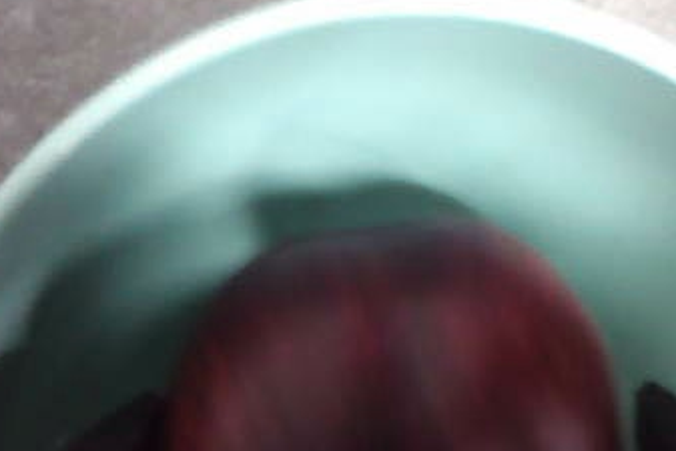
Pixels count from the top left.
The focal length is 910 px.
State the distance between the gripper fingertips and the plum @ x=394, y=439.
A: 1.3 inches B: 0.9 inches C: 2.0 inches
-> A
